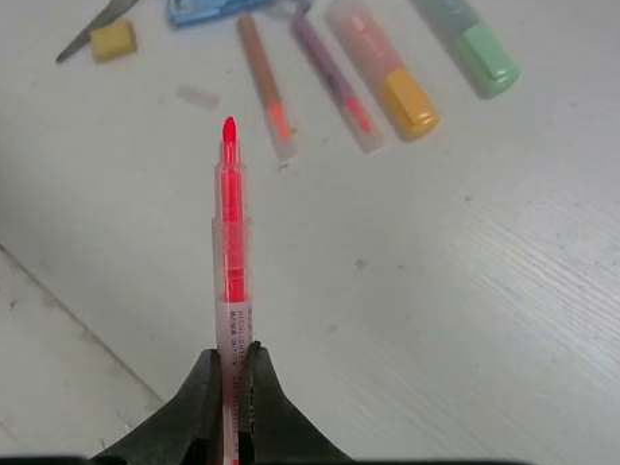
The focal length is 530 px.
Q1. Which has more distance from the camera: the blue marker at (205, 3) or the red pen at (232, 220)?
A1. The blue marker.

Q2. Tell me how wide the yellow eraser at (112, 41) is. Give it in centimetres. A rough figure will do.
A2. I'd estimate 3 centimetres.

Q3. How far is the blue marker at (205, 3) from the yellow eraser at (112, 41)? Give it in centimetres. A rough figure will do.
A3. They're about 8 centimetres apart.

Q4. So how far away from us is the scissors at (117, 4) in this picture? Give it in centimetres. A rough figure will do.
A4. 42 centimetres or so.

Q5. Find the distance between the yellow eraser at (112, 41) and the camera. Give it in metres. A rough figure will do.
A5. About 0.41 metres.

